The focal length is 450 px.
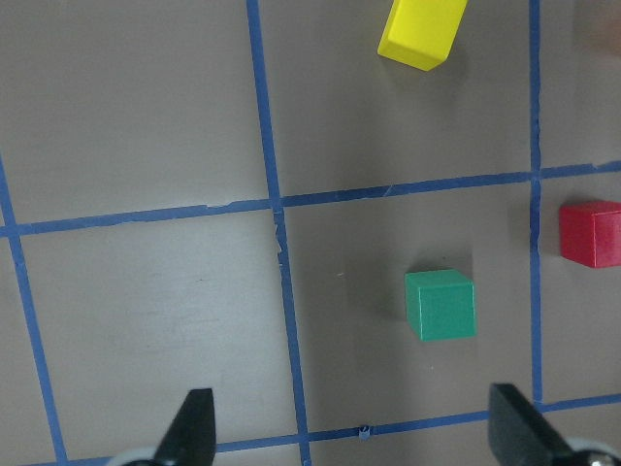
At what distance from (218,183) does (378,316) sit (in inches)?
7.70

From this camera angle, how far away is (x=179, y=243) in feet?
1.352

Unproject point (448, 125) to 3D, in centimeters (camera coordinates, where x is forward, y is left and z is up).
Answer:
(40.5, -12.2, 9.8)

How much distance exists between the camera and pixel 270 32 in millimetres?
384

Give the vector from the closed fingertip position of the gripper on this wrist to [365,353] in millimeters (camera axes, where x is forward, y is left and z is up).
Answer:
(279, -39, -59)

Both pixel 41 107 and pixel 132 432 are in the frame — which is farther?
pixel 132 432

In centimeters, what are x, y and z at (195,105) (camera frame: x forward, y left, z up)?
(39.2, 10.2, 11.3)

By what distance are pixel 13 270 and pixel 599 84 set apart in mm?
558

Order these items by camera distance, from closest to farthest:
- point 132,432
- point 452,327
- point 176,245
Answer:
point 452,327
point 176,245
point 132,432

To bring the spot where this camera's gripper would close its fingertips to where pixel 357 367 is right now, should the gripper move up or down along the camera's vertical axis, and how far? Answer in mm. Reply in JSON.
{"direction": "down", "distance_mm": 73}

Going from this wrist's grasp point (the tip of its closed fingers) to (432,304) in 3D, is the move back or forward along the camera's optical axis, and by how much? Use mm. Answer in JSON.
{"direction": "forward", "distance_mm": 220}

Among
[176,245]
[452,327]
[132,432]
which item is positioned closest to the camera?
[452,327]

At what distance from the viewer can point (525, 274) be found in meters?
0.434

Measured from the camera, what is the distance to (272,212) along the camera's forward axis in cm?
41.1

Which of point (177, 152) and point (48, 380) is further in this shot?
point (48, 380)

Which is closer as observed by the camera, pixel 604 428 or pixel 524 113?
pixel 524 113

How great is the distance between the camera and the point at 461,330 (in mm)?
386

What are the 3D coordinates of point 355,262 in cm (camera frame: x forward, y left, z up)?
(42.3, -4.0, -2.6)

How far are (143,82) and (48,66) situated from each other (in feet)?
0.263

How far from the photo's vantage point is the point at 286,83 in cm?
39.2

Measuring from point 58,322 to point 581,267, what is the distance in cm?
50.1

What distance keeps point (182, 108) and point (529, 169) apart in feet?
1.044

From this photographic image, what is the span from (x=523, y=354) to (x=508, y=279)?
8.1cm

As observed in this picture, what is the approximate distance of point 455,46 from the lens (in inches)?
15.50

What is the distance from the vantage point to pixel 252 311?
427mm

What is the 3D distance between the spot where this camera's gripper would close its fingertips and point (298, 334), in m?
0.276

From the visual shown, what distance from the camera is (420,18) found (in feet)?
1.124
